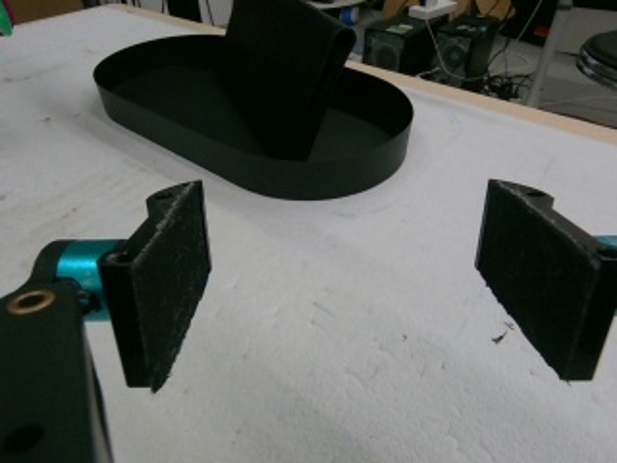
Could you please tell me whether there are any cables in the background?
Yes, there are.
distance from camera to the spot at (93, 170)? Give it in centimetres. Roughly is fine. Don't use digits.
thirty centimetres
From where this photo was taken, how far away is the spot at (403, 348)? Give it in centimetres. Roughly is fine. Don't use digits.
nineteen centimetres
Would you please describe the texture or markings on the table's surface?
The white surface looks slightly wrinkled and bumpy, with some faint smudges and small dark specks.
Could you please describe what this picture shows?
Two black gripper fingers reach over a white tabletop, with a dark oval tray holding a black upright object behind them and some equipment and cables in the background.
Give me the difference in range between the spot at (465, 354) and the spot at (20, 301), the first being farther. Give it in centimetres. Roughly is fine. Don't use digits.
twelve centimetres
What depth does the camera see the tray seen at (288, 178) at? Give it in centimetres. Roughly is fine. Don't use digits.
twenty-six centimetres
